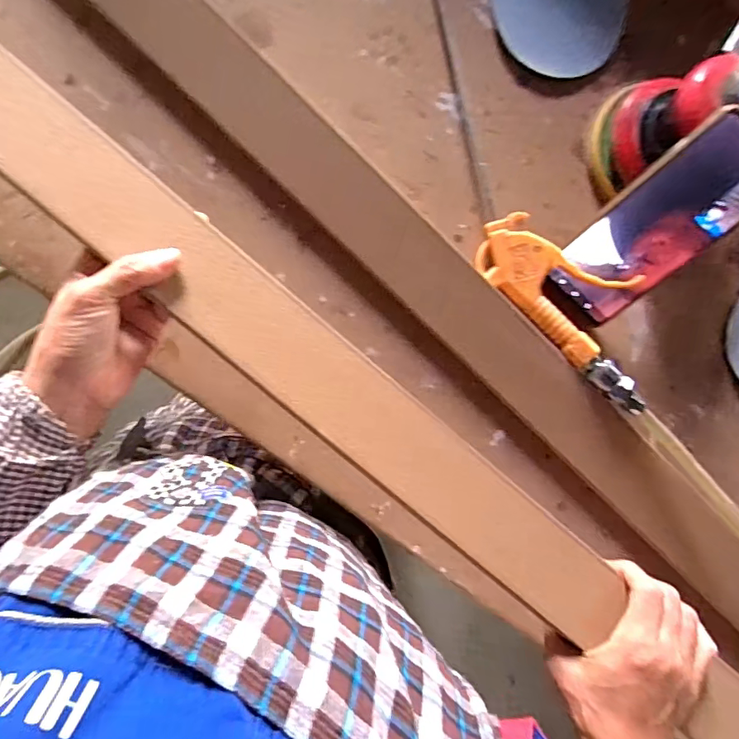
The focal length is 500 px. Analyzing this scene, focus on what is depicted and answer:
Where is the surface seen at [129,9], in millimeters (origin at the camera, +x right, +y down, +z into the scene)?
(-177, -263, 351)

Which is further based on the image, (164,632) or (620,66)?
(620,66)

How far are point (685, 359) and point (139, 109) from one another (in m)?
0.52

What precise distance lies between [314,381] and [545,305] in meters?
0.21

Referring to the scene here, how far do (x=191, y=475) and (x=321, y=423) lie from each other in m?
0.09

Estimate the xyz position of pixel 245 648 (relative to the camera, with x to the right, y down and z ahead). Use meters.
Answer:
(-0.048, 0.107, 0.187)

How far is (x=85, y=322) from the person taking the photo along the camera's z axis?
26.6 centimetres

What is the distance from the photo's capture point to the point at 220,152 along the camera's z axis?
380mm

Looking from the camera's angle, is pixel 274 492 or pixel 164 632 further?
pixel 274 492

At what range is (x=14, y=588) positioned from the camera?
0.621ft

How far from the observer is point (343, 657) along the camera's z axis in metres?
0.20

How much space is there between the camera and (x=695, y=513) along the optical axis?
45.4 cm

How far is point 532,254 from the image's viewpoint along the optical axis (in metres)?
0.42

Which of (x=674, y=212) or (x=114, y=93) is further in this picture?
(x=674, y=212)

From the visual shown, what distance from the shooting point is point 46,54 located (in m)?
0.34

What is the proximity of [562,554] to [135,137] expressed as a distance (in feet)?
1.42

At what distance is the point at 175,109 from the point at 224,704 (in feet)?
1.26

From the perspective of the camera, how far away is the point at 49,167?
28.0 cm

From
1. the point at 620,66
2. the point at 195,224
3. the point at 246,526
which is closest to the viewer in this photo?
the point at 246,526

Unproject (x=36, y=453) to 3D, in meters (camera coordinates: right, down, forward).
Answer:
(-0.193, 0.049, 0.270)

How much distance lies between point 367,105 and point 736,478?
474 millimetres

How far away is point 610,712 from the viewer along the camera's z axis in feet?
1.12

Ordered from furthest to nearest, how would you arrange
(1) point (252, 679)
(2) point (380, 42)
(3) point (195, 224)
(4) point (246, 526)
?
(2) point (380, 42), (3) point (195, 224), (4) point (246, 526), (1) point (252, 679)
